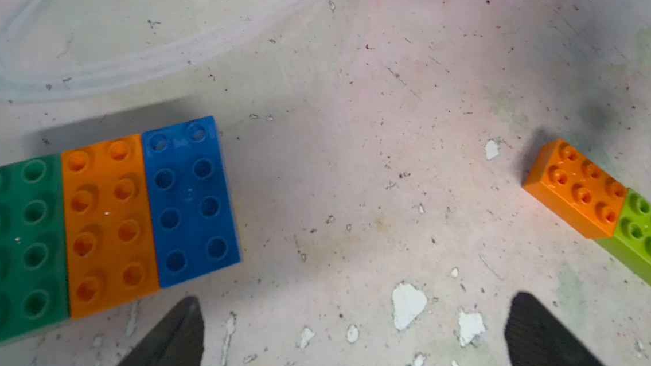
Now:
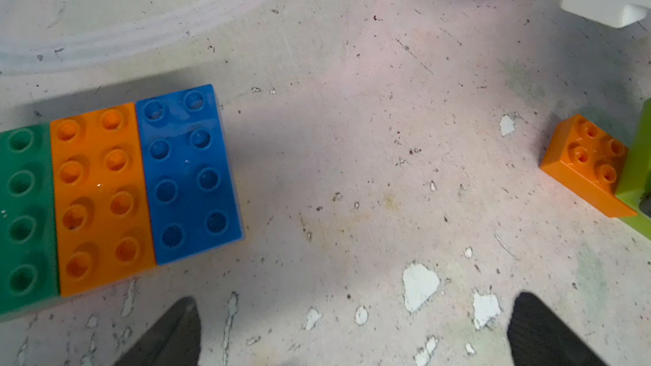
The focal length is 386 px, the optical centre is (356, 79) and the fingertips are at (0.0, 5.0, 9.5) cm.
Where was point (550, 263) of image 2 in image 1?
[532, 282]
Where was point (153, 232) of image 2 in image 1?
[157, 257]
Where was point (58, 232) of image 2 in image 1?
[69, 258]
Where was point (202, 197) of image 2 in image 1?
[203, 224]
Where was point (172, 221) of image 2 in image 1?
[175, 246]
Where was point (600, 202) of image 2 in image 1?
[578, 223]
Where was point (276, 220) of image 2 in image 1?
[272, 243]
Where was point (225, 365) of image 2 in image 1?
out of view
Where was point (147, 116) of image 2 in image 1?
[152, 147]
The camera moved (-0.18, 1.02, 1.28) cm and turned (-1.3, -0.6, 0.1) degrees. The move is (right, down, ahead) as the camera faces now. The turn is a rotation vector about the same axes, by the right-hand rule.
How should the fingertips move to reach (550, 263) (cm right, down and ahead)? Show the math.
Same point in image 1: (532, 282)
Lens distortion: small, but non-square pixels can throw off triangulation
Estimated depth ≈ 20.6 cm
Right of the camera ≈ 10.4 cm
Down from the camera ≈ 9.1 cm
From the fingertips = (right, down, depth) − fingertips = (10.4, 9.1, 20.6) − (0.0, 5.0, 9.5) = (10.4, 4.1, 11.1) cm
Between the fingers? no
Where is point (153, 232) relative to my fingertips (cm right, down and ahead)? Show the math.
Same point in image 1: (157, 257)
Lens distortion: small, but non-square pixels can throw off triangulation
Estimated depth ≈ 14.8 cm
Right of the camera ≈ -7.7 cm
Down from the camera ≈ 5.4 cm
From the fingertips = (right, down, depth) − fingertips = (-7.7, 5.4, 14.8) − (0.0, 5.0, 9.5) = (-7.7, 0.4, 5.3) cm
Between the fingers? no
